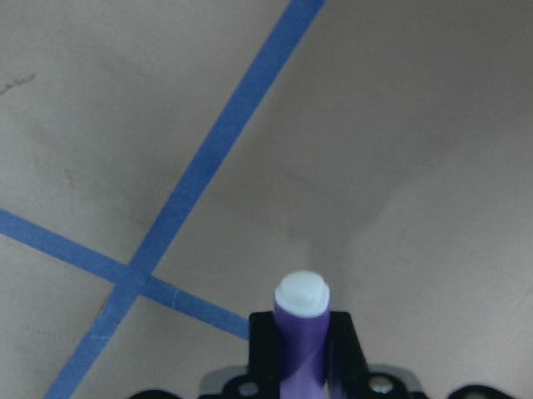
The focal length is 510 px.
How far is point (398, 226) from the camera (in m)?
0.208
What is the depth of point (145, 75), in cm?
17.6
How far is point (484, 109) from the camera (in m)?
0.191
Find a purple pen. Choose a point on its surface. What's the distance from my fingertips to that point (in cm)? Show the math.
Where the fingertips would meet: pixel (299, 343), depth ≈ 16.0 cm
Purple pen: pixel (302, 296), depth ≈ 14.1 cm
Forward = object depth - fingertip depth = 14.1 - 16.0 = -1.9 cm
Right of the fingertips ≈ -0.1 cm
Down from the fingertips ≈ -2.0 cm
Total distance = sqrt(forward^2 + right^2 + down^2) = sqrt((-1.9)^2 + (-0.1)^2 + (-2.0)^2) = 2.8 cm
